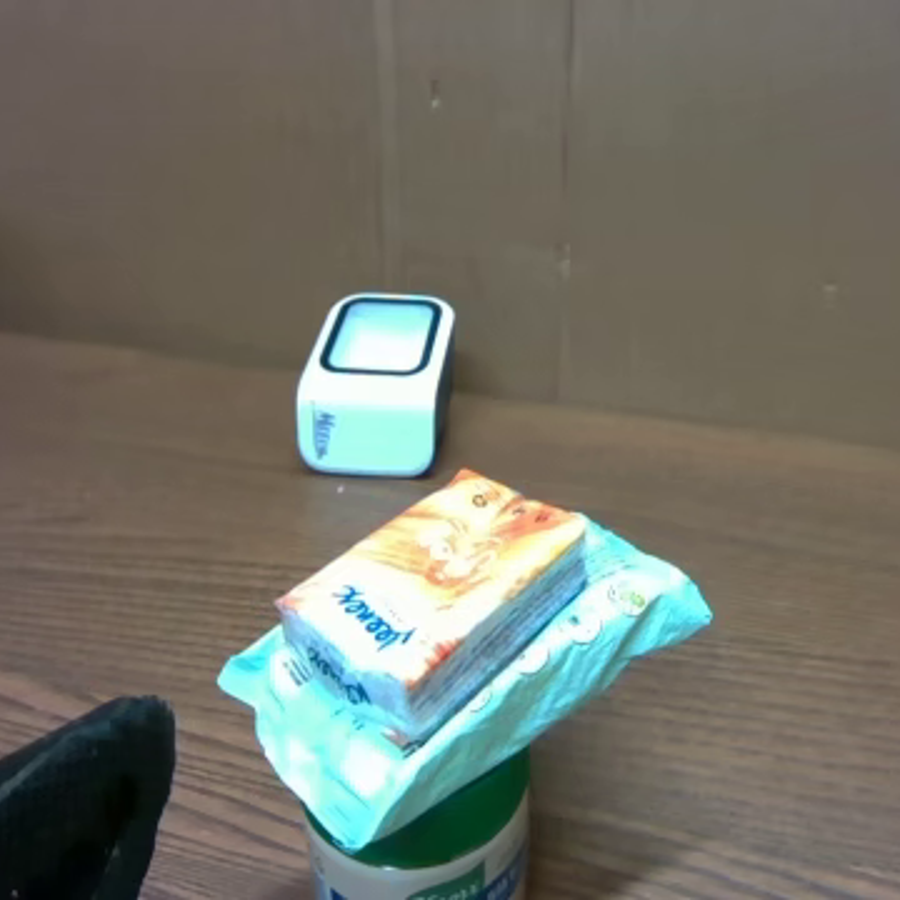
If the hand keeps moving straight where it points, how far until the fingertips are level with the packet seen at <366, 776>? Use centimetres. Round it. 7 centimeters
Before approaching the packet seen at <366, 776>, how far must I move horizontally and vertically to be lined up? Use centimetres. Round it. Left by 5 centimeters, then down by 8 centimeters
